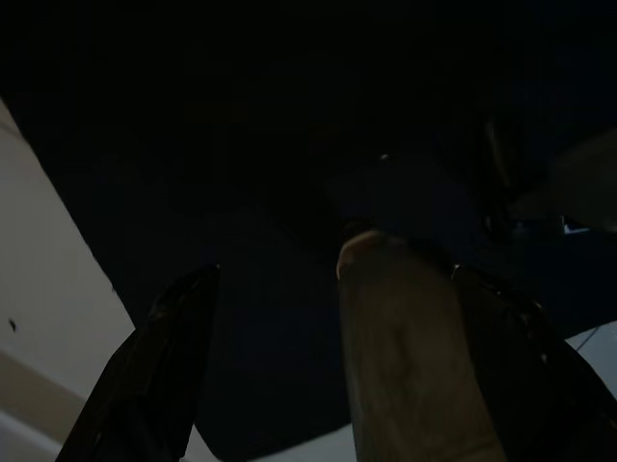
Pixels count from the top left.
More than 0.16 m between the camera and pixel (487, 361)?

No.

